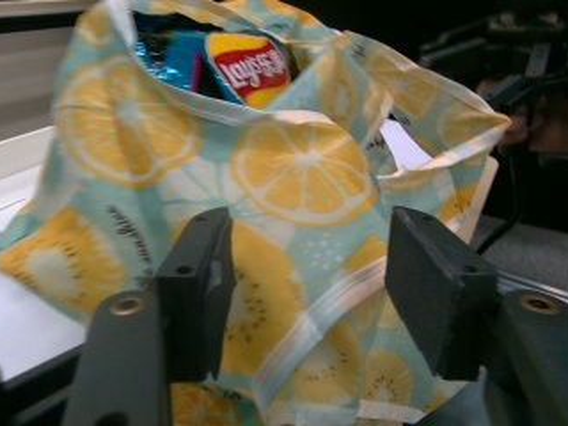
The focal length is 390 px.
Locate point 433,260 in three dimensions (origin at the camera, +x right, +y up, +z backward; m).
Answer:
(0.029, -0.009, -0.076)

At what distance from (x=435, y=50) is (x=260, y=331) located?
0.288 metres

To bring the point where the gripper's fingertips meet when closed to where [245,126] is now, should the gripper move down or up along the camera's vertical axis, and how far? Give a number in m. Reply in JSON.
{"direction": "up", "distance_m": 0.034}

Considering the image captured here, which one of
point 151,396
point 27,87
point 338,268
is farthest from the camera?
point 27,87

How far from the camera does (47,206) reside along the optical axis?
0.133 meters

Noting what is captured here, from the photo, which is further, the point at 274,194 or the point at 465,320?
the point at 274,194

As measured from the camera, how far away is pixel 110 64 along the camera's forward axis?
12.8 cm

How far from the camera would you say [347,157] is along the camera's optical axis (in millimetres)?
120

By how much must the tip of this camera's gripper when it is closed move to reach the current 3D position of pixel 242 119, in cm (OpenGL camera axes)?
(-1.9, 3.6, -0.2)

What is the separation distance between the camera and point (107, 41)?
13.0 cm

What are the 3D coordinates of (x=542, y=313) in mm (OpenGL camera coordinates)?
(43, -17, -65)

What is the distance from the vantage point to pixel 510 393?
65 mm

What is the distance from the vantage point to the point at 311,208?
10.6cm

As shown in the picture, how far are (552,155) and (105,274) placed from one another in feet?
1.511

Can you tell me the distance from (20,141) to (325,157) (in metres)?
0.432

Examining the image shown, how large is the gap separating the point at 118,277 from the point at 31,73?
1.789 meters

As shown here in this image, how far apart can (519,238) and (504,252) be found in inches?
4.97

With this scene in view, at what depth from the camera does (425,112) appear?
0.232 metres

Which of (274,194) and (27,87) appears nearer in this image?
(274,194)

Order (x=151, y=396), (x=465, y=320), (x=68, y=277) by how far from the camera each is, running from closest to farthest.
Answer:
(x=151, y=396), (x=465, y=320), (x=68, y=277)

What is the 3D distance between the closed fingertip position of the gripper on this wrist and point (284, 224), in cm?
1.5

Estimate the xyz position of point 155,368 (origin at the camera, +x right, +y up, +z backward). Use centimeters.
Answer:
(-1.8, -2.2, -5.4)

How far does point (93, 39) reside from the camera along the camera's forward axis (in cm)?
13.1

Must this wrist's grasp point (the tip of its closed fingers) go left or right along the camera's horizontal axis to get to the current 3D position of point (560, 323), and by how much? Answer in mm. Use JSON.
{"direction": "right", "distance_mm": 38}

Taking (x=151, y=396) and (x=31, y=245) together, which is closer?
(x=151, y=396)

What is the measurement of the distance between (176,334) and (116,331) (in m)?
0.013

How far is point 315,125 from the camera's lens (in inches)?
4.81
